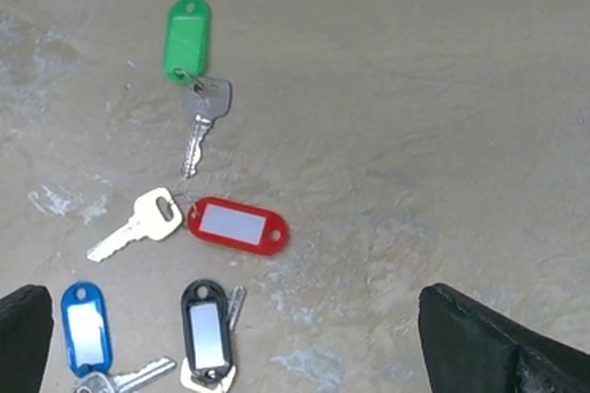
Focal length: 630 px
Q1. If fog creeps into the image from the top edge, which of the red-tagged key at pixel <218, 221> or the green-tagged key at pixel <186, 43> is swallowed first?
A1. the green-tagged key

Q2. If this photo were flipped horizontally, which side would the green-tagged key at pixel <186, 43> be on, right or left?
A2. right

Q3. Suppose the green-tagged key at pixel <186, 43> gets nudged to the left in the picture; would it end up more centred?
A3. no

